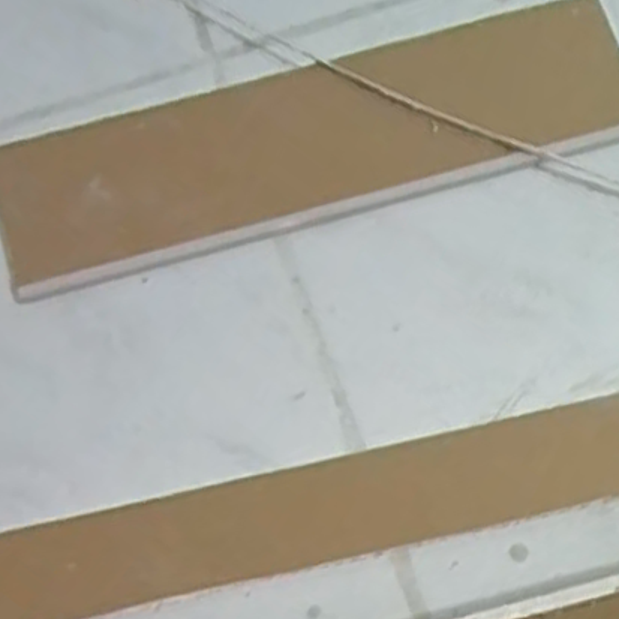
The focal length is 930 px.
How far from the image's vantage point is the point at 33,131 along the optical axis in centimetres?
58.1

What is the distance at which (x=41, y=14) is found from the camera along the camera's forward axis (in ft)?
2.006

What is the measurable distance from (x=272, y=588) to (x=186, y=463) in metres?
0.084

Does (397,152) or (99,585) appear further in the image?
(397,152)

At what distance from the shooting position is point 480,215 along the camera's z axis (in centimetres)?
55.5

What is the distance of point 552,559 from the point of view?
49.3 centimetres

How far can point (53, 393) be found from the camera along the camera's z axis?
0.533m

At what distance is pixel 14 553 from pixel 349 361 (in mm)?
208

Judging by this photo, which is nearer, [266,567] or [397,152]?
[266,567]

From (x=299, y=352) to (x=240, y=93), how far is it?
16.6 centimetres

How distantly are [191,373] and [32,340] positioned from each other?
0.308ft

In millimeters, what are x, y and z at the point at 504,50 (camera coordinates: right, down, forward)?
(123, -164, 587)

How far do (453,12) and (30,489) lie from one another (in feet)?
1.280

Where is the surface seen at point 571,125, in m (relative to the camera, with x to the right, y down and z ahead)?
(0.161, -0.113, 0.568)

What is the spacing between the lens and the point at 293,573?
494 millimetres

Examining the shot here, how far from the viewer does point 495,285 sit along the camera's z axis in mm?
545

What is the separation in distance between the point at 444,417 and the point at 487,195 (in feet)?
0.452

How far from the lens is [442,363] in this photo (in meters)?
0.532

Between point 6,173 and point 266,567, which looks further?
point 6,173

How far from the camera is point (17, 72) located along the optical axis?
0.592 m

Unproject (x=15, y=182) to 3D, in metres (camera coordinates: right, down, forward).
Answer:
(-0.178, -0.077, 0.576)
